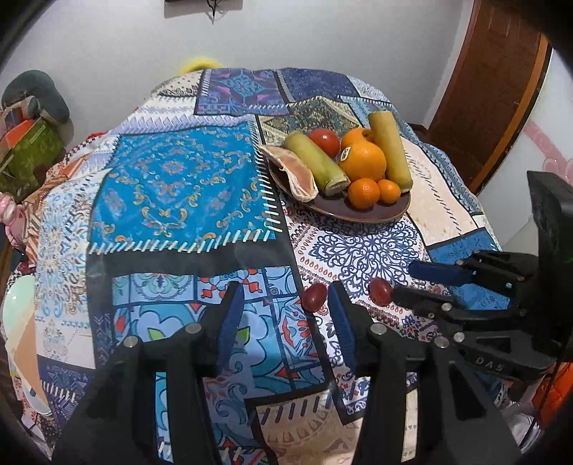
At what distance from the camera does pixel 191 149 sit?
0.942 ft

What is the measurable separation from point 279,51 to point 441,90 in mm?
1613

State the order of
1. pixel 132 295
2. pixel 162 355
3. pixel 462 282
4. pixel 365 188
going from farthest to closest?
pixel 365 188 > pixel 132 295 > pixel 462 282 > pixel 162 355

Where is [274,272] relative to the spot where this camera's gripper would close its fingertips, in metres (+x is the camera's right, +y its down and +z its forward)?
(-0.011, 0.003, 0.067)

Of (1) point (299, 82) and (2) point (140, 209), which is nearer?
(2) point (140, 209)

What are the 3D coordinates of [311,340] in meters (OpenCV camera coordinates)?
(0.019, 0.089, 0.163)

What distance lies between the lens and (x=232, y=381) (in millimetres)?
127

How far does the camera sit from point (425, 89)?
142.3 centimetres

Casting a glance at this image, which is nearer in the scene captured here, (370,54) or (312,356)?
(312,356)

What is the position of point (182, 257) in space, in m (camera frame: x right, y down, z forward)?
(-0.100, 0.025, 0.194)

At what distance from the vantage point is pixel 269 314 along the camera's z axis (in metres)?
0.174

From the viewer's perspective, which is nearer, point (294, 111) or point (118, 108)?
point (294, 111)

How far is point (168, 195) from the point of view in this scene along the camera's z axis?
0.740 ft

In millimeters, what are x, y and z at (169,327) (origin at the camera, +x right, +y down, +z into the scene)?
(-94, 77, 145)

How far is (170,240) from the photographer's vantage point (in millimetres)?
200

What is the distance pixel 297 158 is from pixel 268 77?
40.2 cm

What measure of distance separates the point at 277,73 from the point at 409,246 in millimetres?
558

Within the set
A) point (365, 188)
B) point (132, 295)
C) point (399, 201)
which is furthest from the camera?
point (399, 201)

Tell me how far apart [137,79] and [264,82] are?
3.117ft

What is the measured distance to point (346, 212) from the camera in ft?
0.773

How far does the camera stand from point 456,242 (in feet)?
0.826

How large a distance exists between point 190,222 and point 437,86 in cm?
239.8

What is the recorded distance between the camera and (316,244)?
0.219 m

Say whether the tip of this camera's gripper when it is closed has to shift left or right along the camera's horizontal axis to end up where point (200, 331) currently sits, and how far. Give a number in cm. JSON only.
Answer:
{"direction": "left", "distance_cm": 3.3}

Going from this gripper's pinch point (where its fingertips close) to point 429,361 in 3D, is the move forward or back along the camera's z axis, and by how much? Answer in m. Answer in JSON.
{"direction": "back", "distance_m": 0.072}

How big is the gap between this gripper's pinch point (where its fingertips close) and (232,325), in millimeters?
45

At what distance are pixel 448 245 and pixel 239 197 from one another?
28.1 cm
